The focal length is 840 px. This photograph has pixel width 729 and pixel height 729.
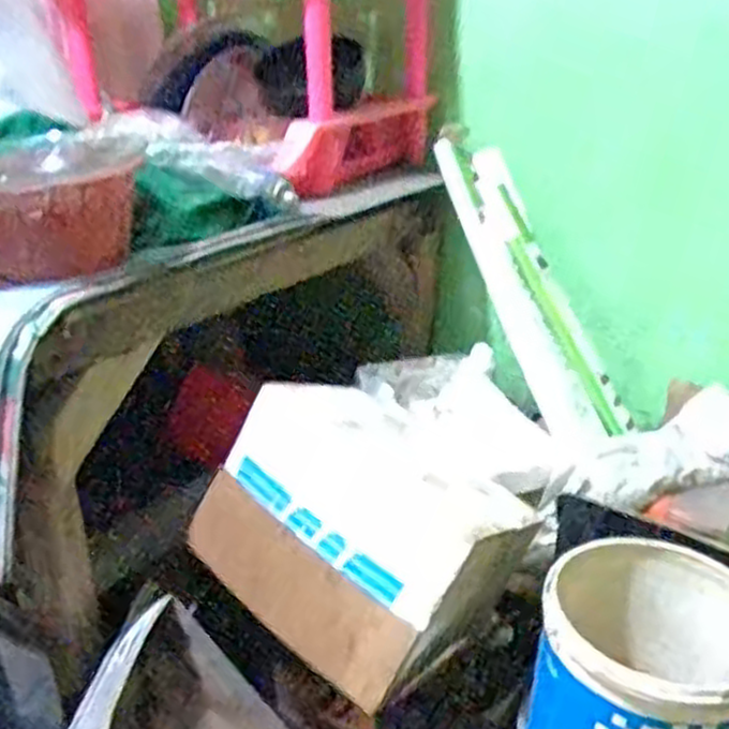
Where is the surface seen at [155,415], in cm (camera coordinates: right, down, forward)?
(-21.5, 5.2, 85.9)

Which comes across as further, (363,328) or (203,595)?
(363,328)

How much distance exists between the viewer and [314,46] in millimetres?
959

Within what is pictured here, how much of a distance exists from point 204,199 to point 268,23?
17.48 inches

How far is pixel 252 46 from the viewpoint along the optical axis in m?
1.033

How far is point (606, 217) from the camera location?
113.3 cm

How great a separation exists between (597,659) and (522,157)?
28.40 inches

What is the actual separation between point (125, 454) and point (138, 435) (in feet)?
0.073

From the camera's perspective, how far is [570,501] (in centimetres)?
88.1

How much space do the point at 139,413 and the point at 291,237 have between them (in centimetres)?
26.4

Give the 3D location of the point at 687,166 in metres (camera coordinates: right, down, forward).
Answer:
(0.397, -0.243, 1.047)

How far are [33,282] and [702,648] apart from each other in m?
0.667

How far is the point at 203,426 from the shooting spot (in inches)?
36.39

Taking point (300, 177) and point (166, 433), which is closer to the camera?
point (166, 433)

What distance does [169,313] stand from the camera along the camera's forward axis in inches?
32.01

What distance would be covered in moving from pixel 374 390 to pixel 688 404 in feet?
1.347

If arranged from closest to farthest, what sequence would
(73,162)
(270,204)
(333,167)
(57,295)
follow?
(57,295) → (73,162) → (270,204) → (333,167)

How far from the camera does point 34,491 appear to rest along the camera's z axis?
2.521ft

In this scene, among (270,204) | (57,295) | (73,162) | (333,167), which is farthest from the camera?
(333,167)

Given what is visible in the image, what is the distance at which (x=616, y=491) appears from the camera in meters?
0.988

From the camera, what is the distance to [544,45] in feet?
3.625

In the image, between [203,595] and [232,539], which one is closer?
[232,539]

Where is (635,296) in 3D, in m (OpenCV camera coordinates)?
(0.364, -0.092, 1.148)
